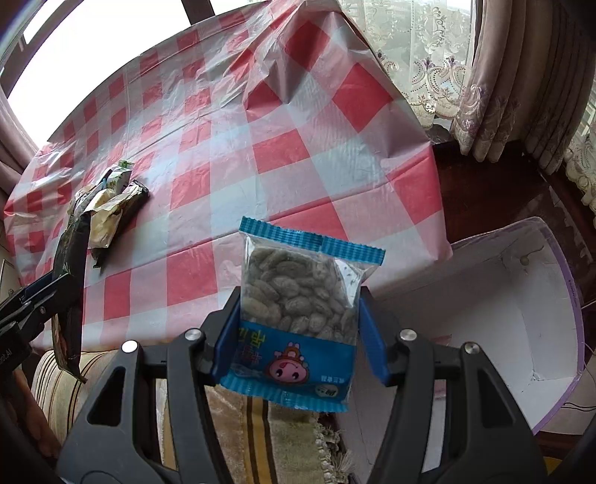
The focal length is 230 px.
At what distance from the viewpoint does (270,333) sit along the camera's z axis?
99 mm

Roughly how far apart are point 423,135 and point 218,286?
0.226m

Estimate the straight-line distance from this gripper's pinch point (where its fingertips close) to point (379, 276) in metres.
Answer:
0.064

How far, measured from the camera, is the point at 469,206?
0.870 metres

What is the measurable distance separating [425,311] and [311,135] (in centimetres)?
26.2

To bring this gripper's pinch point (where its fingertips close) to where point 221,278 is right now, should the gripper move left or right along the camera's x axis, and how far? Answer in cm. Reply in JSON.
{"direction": "left", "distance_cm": 6.8}

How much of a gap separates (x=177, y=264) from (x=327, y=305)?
159 millimetres

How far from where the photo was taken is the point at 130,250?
0.709 feet

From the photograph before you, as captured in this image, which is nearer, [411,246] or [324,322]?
[324,322]

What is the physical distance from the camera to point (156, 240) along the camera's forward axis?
0.215m

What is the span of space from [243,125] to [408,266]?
268mm

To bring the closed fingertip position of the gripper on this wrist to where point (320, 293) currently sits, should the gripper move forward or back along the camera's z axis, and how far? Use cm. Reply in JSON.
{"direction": "back", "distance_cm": 2.1}

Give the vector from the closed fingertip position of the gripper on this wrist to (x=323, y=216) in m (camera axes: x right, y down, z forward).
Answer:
(0.017, -0.049, 0.064)

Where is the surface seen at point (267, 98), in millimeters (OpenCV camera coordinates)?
(-49, -188, 282)

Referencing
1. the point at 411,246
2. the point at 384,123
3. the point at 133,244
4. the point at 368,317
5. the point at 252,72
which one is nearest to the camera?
the point at 368,317

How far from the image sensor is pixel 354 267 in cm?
11.6

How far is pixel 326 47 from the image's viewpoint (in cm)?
20.2

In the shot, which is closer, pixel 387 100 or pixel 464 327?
pixel 387 100

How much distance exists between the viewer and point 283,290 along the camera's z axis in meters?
0.108

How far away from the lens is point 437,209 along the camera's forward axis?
0.542ft

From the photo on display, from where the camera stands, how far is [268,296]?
0.106 meters

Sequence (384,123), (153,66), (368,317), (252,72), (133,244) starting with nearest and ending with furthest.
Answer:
(368,317)
(384,123)
(133,244)
(252,72)
(153,66)

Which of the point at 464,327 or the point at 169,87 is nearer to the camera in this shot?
the point at 464,327

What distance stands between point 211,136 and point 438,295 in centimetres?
38.5

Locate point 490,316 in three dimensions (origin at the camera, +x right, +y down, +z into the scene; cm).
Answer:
(27.0, 12.2, 22.8)

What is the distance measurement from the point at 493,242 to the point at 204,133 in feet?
1.371

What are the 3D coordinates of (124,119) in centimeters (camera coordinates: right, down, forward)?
(-41.8, -26.5, 37.0)
